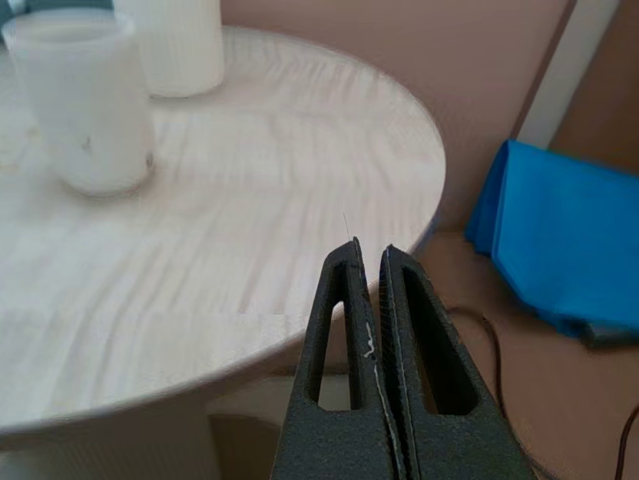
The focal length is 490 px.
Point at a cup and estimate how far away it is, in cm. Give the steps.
Pixel: (87, 74)
Opposite edges: (34, 111), (146, 88)
Span in pixels = sqrt((146 - 34)^2 + (111 - 88)^2) = 114 px
Actual span: about 6.8 cm
Distance = focal length * actual span / span in pixels = 490 * 6.8 / 114 = 29.2 cm
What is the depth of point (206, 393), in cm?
24.0
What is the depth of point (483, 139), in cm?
82.2
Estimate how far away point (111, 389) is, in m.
0.23
